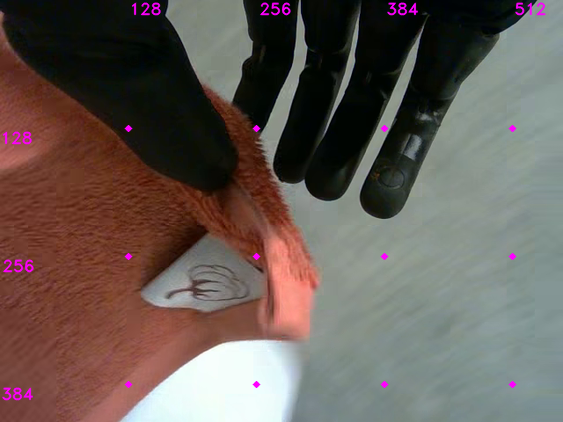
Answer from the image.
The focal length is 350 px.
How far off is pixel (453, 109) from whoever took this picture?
50.8 centimetres
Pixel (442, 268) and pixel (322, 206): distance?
21.7 centimetres
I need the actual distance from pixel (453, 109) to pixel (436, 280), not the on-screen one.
27.0 centimetres
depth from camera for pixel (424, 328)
58.2 centimetres
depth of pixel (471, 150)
51.6 centimetres
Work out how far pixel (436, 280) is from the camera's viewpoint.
56.3 centimetres
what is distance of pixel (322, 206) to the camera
57.9 centimetres
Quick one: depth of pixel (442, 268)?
55.8 centimetres
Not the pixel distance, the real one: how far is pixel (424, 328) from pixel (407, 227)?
17.9 centimetres
